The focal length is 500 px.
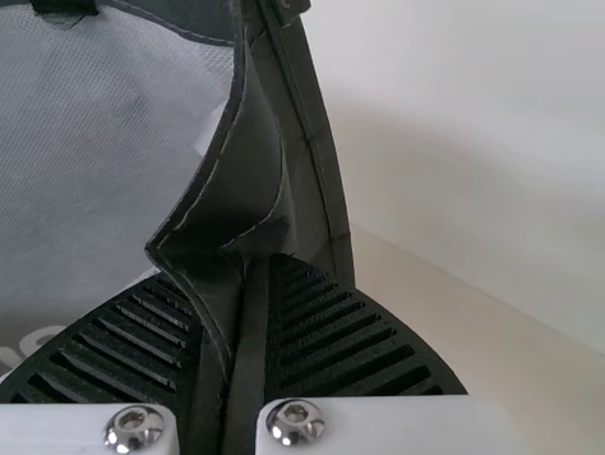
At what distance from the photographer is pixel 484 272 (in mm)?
436

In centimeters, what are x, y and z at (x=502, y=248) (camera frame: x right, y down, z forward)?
(15.7, 1.7, 40.0)

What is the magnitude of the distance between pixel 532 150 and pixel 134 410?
1.027 feet

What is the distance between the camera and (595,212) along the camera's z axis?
1.045 feet

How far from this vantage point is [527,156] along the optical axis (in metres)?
0.326

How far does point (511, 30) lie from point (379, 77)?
0.106 meters

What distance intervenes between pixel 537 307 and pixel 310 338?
0.382 metres

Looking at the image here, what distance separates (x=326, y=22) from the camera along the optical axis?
1.223 feet

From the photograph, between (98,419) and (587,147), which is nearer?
(98,419)

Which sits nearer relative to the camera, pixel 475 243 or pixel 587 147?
pixel 587 147

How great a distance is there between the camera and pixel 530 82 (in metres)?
0.291

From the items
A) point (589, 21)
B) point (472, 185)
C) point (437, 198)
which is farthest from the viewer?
point (437, 198)

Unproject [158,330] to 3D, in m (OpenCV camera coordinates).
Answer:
(-0.026, 0.019, 0.089)

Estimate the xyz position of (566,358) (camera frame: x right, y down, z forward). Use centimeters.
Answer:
(21.0, 10.5, 40.4)

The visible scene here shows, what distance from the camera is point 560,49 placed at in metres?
0.268

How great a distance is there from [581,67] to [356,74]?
0.529 ft

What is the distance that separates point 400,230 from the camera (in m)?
0.481

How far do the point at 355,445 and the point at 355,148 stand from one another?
397 millimetres

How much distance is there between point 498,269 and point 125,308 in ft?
1.247

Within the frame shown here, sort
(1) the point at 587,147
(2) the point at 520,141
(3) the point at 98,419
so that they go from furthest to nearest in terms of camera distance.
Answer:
(2) the point at 520,141, (1) the point at 587,147, (3) the point at 98,419

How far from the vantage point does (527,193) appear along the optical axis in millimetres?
346

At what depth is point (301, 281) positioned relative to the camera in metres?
0.108

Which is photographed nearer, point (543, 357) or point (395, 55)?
point (395, 55)
